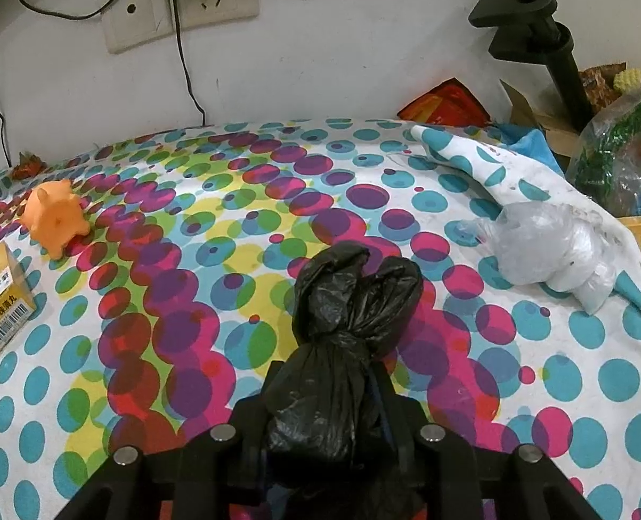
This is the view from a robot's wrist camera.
Distance of the black bag at (337, 357) relative to the cloth at (225, 246)?
115 mm
In this picture, how far from the camera is the black bag at (337, 357)?
98 mm
Less than 410 mm from the camera: is that where the cloth at (225, 246) is?
yes
Has the spot at (214, 116) got more than 500 mm of space between it and the camera?
no
From the camera's point of view, which is nearer: the spot at (100, 204) or the spot at (90, 340)?
the spot at (90, 340)
The spot at (349, 36) vs the spot at (193, 225): is the first one farther from the camera?
yes
Could you work out the distance between the spot at (296, 247) and the spot at (100, 204)?
193 mm
